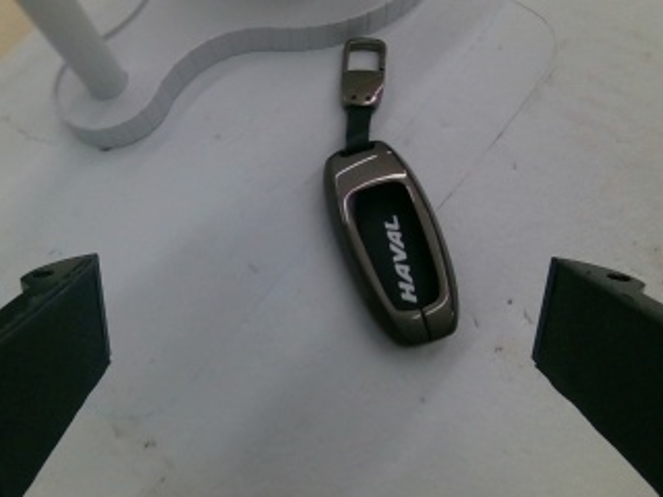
1. Ignoring how they appear in the image, which is smaller: the key fob or the metal clasp? Format: JSON
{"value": "metal clasp"}
2. As seen in the frame, should the key fob be carried up or down to reach the metal clasp? Format: JSON
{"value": "up"}
